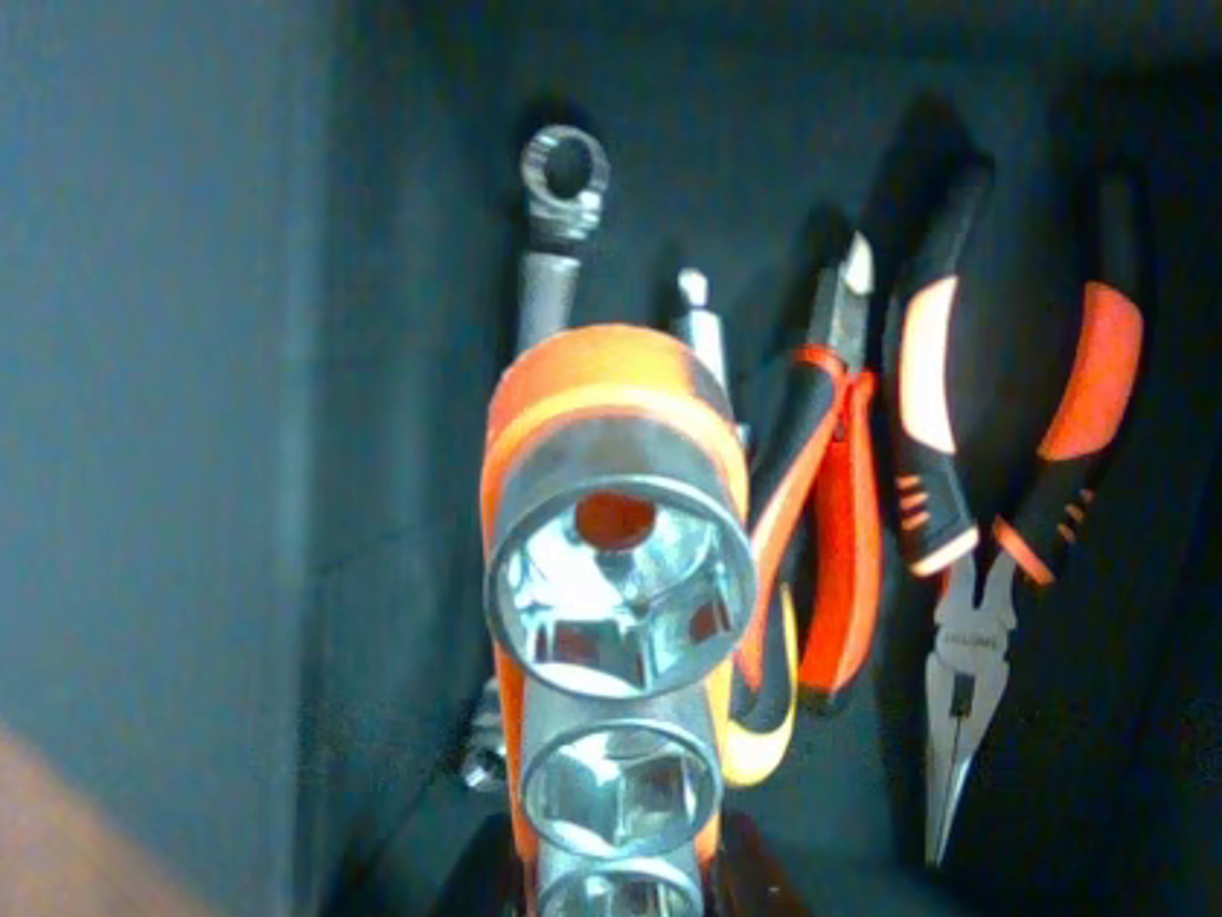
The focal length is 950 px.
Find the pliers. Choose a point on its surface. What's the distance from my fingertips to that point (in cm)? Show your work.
Where the fingertips would meet: pixel (616, 860), depth: about 9.5 cm
Pliers: pixel (813, 464), depth: about 21.3 cm
Forward = object depth - fingertip depth = 21.3 - 9.5 = 11.8 cm
Right of the fingertips: about 4.3 cm
Down from the fingertips: about -4.7 cm
Straight-line distance = sqrt(forward^2 + right^2 + down^2) = sqrt(11.8^2 + 4.3^2 + (-4.7)^2) = 13.4 cm
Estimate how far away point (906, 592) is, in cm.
23.3
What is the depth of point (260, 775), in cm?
18.3
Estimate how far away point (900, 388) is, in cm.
21.0
